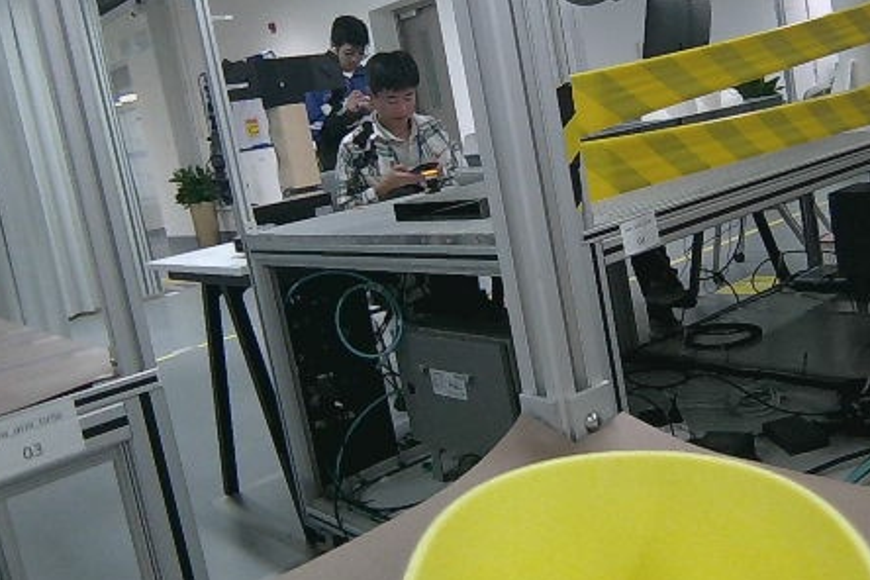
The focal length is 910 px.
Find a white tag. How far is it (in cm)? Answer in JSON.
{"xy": [32, 437], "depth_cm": 83.0}
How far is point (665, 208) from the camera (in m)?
1.451
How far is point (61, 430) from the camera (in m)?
0.848
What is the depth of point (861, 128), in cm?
200.6
